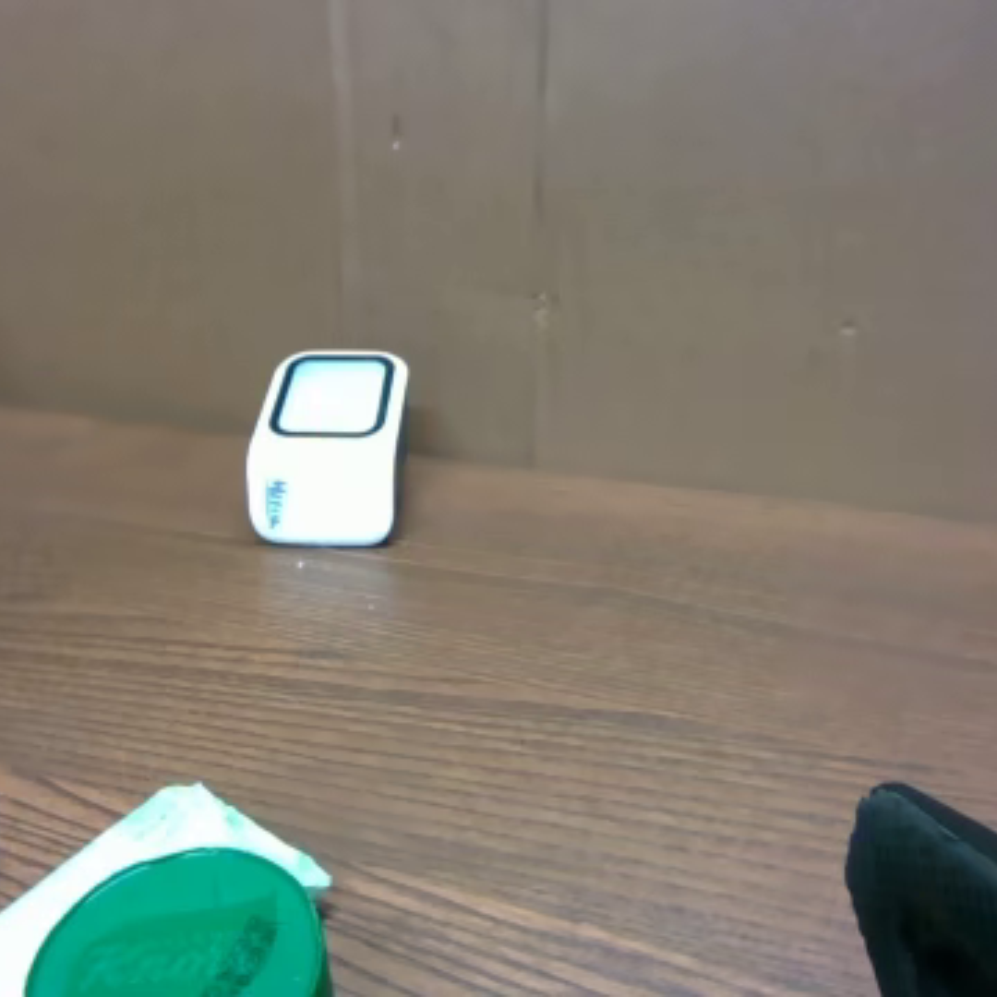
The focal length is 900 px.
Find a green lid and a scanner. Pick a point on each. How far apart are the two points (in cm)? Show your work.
Green lid: pixel (178, 929), depth ≈ 20.9 cm
Scanner: pixel (330, 447), depth ≈ 53.4 cm
Difference in the image plane ≈ 13.0 cm
Depth difference = 53.4 − 20.9 = 32.5 cm
Total distance = √(difference in the image plane² + depth difference²) = √(13.0² + 32.5²) = 35.0 cm
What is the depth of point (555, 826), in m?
0.341
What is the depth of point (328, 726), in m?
0.397
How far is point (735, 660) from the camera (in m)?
0.435
